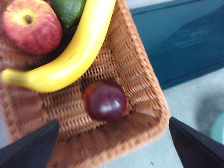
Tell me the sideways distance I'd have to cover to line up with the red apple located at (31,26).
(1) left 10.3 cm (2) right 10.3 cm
(1)

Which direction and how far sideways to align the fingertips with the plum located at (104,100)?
Left 1.4 cm

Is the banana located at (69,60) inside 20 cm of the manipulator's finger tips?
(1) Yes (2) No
(1)

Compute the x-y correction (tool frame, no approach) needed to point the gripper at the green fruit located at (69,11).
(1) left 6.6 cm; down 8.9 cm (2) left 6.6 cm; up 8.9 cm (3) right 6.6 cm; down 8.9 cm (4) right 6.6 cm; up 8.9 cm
(2)

